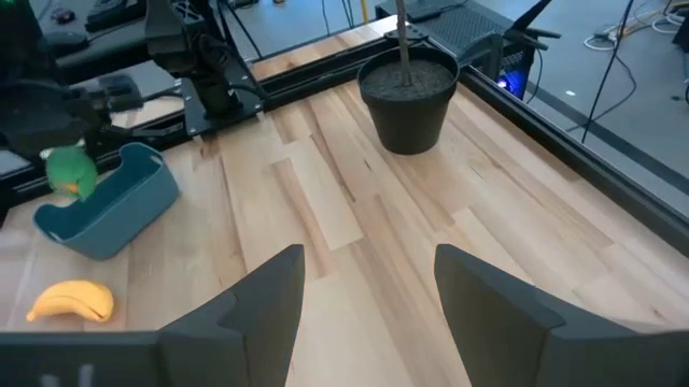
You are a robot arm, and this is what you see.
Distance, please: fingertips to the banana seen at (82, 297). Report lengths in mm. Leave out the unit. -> 394
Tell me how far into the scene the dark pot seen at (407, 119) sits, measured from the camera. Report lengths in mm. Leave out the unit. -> 404
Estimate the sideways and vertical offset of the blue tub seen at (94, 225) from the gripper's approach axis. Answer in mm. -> left by 290, then down by 113
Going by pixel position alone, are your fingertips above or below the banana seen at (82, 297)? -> above
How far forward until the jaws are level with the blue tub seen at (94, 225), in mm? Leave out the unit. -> 258
